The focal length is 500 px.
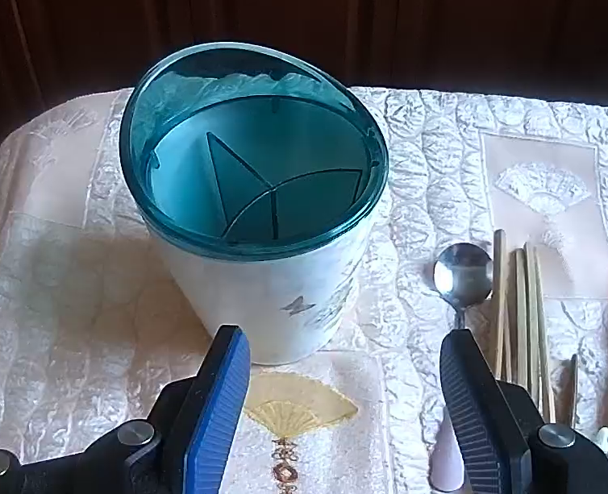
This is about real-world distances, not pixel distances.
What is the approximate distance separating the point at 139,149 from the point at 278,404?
14.9cm

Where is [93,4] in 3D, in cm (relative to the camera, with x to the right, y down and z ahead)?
(-42.6, -47.2, 84.3)

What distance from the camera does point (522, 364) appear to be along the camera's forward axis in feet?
0.861

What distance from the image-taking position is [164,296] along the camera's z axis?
11.91 inches

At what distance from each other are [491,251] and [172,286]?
0.212 meters

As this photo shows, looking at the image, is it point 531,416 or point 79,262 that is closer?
point 531,416

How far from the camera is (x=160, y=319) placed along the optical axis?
0.966ft

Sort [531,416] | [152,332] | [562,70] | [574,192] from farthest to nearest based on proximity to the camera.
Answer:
1. [562,70]
2. [574,192]
3. [152,332]
4. [531,416]

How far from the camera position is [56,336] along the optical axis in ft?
0.931

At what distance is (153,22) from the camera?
0.879m

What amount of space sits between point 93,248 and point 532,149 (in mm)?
328

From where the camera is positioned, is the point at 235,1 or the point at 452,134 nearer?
the point at 452,134

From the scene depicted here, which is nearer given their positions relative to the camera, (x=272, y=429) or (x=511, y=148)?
(x=272, y=429)

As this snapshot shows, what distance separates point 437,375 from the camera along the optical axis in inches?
10.60

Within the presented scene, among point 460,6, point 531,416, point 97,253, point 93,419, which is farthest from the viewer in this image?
point 460,6

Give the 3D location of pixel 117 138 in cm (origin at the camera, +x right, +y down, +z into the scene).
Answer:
(-14.3, -8.1, 35.4)

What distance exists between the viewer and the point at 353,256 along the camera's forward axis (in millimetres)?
224

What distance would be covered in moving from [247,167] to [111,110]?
173 mm

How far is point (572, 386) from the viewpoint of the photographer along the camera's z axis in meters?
0.256

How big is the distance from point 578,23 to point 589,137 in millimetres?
663

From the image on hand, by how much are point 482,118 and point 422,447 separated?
9.59 inches

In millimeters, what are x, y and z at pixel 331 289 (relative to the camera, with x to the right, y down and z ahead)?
(13, 20, 228)

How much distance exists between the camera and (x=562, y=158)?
0.347 m
